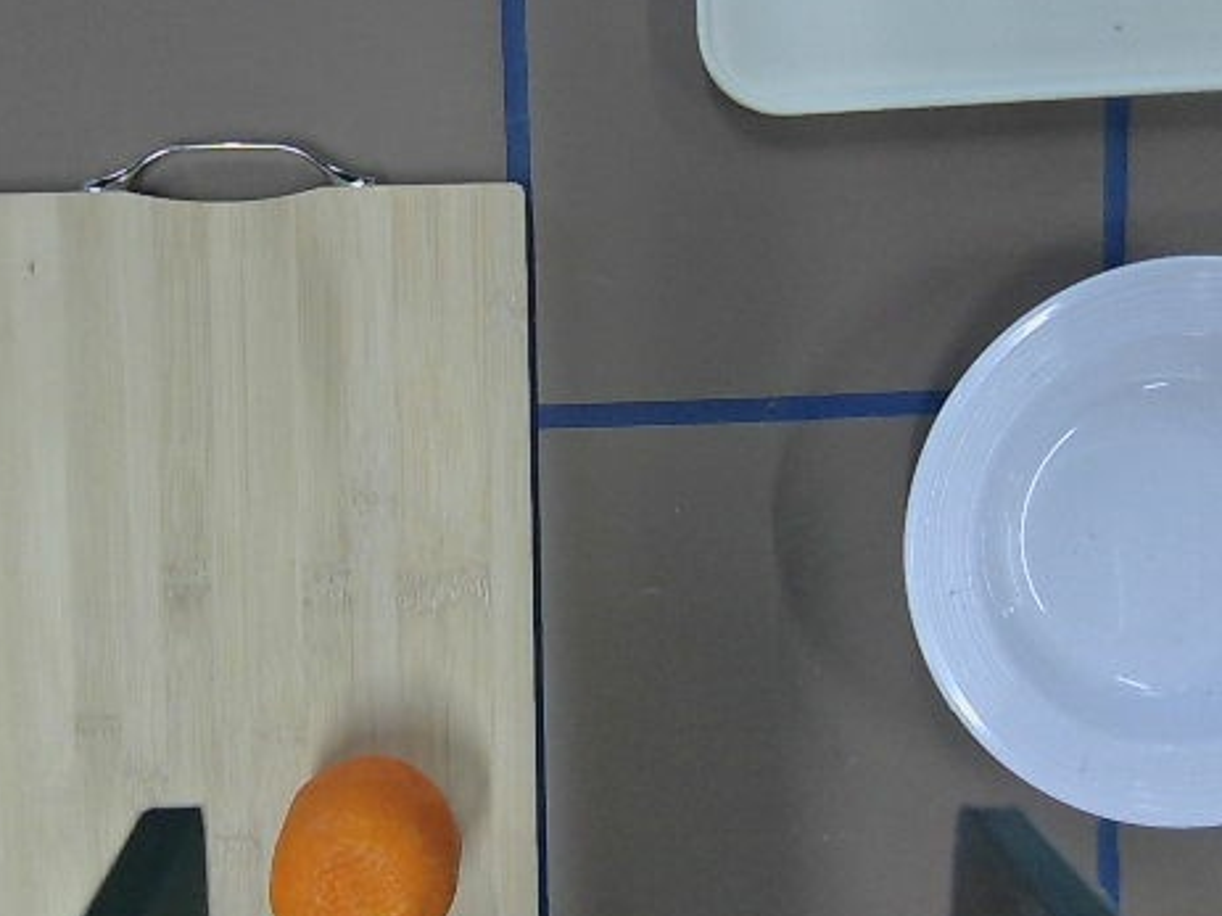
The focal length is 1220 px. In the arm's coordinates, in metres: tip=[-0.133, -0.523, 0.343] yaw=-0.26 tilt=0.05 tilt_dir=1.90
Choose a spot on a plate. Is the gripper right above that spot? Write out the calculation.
Plate: pixel (1107, 523)
Spot straight below the gripper: (524, 493)
Offset right in the image ≈ 0.240 m
Offset up in the image ≈ -0.015 m
Image right, in the arm's axes = (cos(yaw), sin(yaw)) = (cos(-0.26), sin(-0.26)) = (0.966, -0.257)
Image up, in the arm's axes = (-sin(yaw), cos(yaw)) = (0.257, 0.966)
Move = offset right × image right + offset up × image up = 0.240 × (0.966, -0.257) + (-0.015) × (0.257, 0.966) = (0.228, -0.076) m
Goal = tip + move = (-0.133, -0.523) + (0.228, -0.076) = (0.095, -0.599) m
Length of the move = √(0.228² + (-0.076)²) = 0.240 m
Lined up (within 0.02 m)? 0.240 ≥ 0.02, so no
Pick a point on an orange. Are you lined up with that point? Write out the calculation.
Orange: pixel (368, 843)
Spot straight below the gripper: (524, 493)
Offset right in the image ≈ -0.059 m
Offset up in the image ≈ -0.120 m
Image right, in the arm's axes = (cos(yaw), sin(yaw)) = (cos(-0.26), sin(-0.26)) = (0.966, -0.257)
Image up, in the arm's axes = (-sin(yaw), cos(yaw)) = (0.257, 0.966)
Move = offset right × image right + offset up × image up = -0.059 × (0.966, -0.257) + (-0.120) × (0.257, 0.966) = (-0.088, -0.101) m
Goal = tip + move = (-0.133, -0.523) + (-0.088, -0.101) = (-0.221, -0.624) m
Length of the move = √((-0.088)² + (-0.101)²) = 0.134 m
Lined up (within 0.02 m)? 0.134 ≥ 0.02, so no
